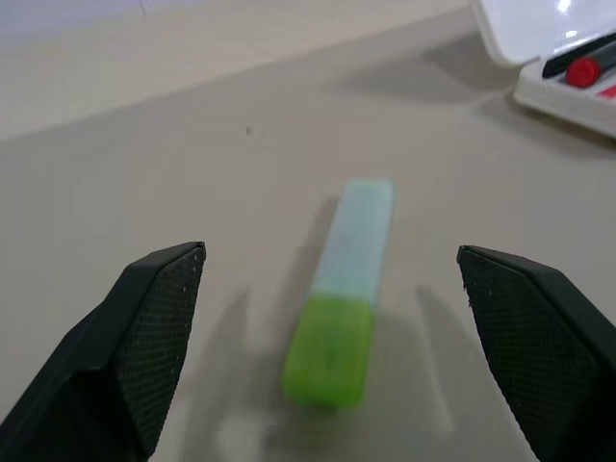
Could you figure out which of the green marker at (343,319) and the spot at pixel (143,390) is farther away?
=> The green marker at (343,319)
Could you figure out which of the spot at pixel (355,332) and the spot at pixel (129,293) is farther away?
=> The spot at pixel (355,332)
Could you figure out which of the spot at pixel (348,235) and the spot at pixel (335,294) is farther away?
=> The spot at pixel (348,235)
From the green marker at (343,319), how far is the spot at pixel (129,293)? Use centimetres.
=> 7.5 cm
What's the range from the camera to the spot at pixel (432,421)? Use centimetres.
=> 11.0 cm
dist the spot at pixel (348,235) to the spot at pixel (335,294)? Use centimetres.
=> 3.0 cm
Would you say the spot at pixel (474,295) sits under 7 cm away from the camera?
=> No
